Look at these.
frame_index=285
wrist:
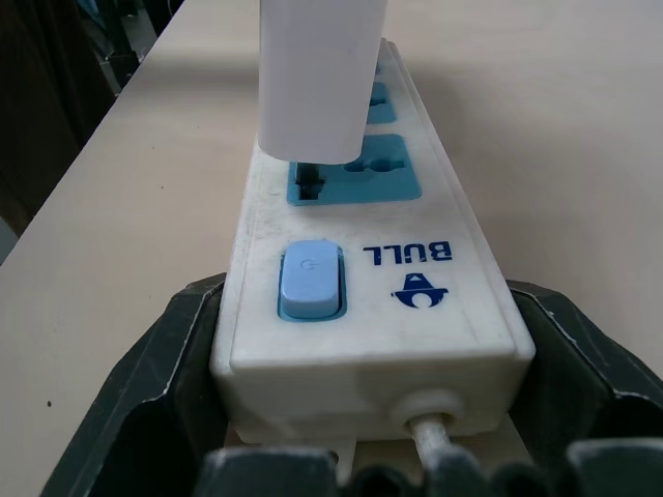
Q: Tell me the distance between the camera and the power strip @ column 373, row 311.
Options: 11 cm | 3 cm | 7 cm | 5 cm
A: 7 cm
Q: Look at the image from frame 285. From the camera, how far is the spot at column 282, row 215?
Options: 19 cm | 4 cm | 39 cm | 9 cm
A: 9 cm
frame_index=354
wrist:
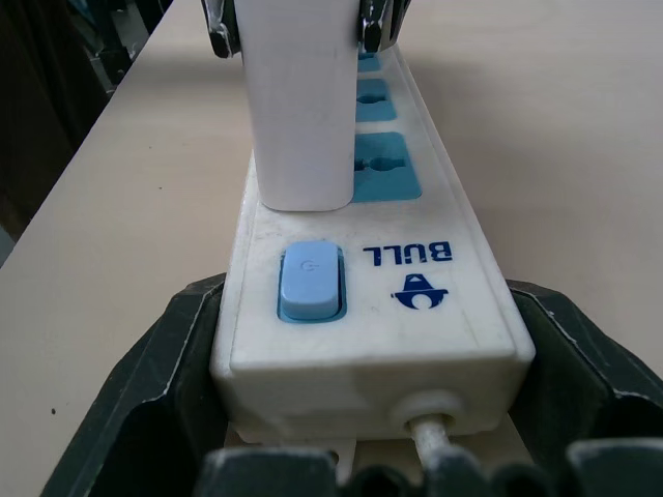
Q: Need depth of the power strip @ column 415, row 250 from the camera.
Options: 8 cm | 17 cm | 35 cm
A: 8 cm
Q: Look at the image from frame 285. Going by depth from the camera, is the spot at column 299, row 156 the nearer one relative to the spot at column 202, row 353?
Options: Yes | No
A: No
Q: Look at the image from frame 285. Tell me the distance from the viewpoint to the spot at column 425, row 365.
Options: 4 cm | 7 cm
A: 7 cm
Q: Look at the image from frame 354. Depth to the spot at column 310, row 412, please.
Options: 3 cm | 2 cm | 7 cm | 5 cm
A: 7 cm
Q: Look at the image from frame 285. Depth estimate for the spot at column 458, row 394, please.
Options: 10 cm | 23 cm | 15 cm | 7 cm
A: 7 cm
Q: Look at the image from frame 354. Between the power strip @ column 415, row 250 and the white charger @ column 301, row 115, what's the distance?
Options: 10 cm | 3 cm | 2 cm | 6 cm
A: 3 cm
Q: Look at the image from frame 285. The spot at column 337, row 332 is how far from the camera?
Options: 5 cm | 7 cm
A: 7 cm
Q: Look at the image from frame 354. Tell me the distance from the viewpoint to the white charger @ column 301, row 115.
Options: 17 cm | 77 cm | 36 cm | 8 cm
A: 8 cm
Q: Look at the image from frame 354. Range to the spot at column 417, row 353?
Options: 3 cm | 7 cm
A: 7 cm
